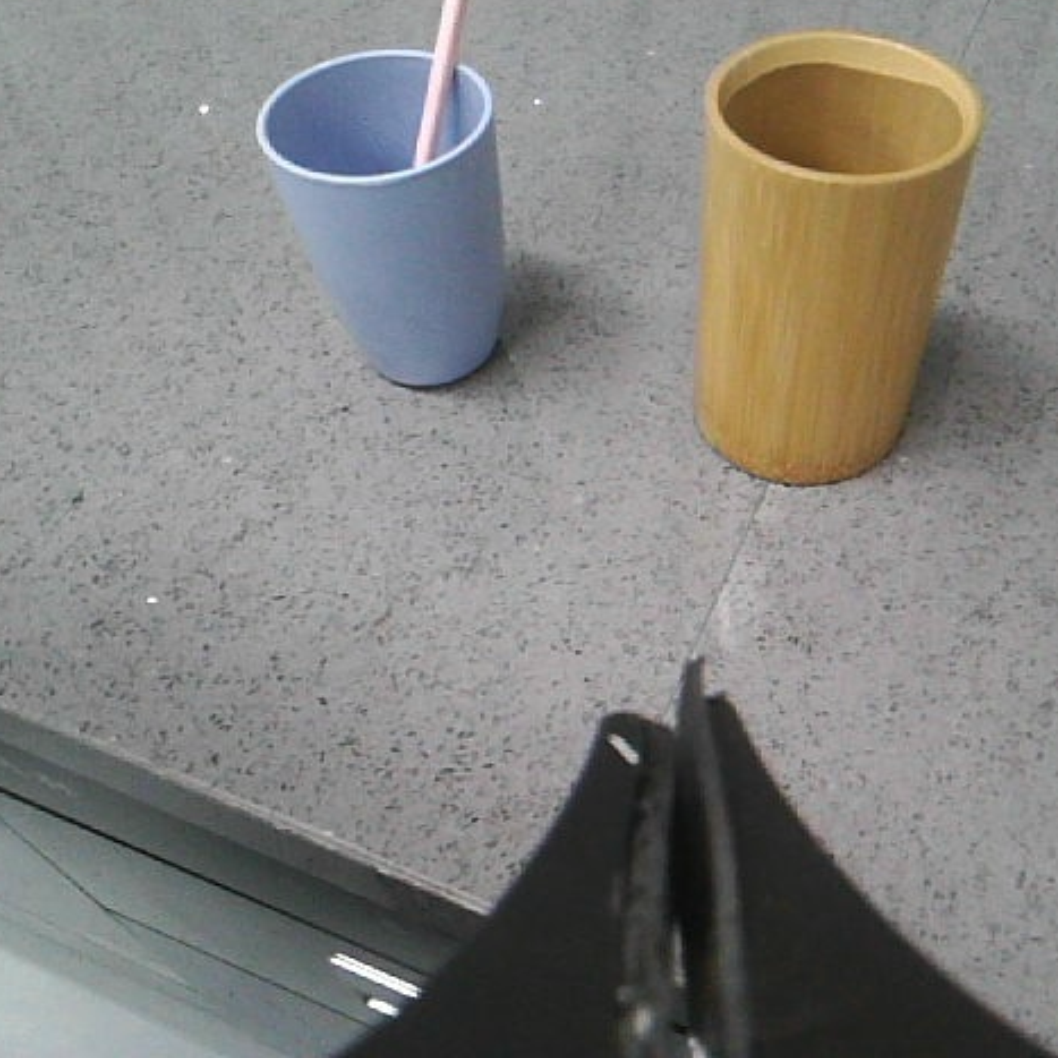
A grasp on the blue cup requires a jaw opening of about 0.068 m.
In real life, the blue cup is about 0.118 m long.
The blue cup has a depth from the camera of 0.371 m.
